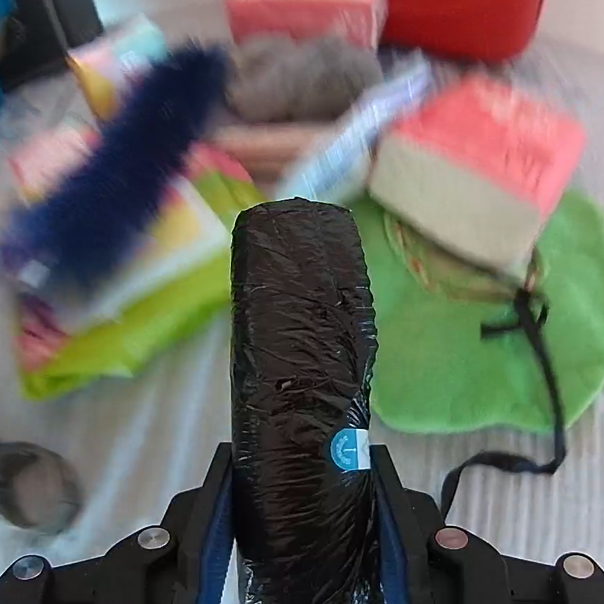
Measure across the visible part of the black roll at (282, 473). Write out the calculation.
Actual size ≈ 3.3 cm
Edges: (234, 476), (367, 468)
Size in pixels = √((367 − 234)² + (476 − 468)²) = 133 px
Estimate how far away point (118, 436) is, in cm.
21.1
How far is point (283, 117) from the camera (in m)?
0.28
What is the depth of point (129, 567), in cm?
6.6
